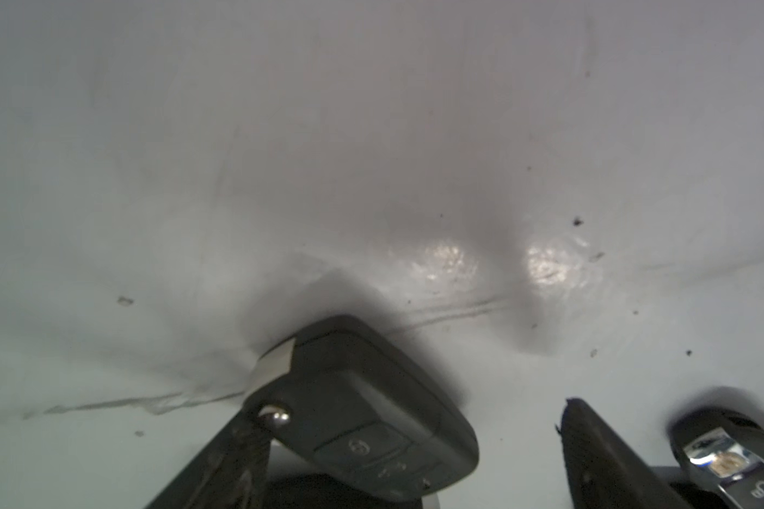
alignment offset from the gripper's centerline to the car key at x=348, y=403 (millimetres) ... 12 to the left / 16 up
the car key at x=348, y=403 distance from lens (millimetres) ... 80
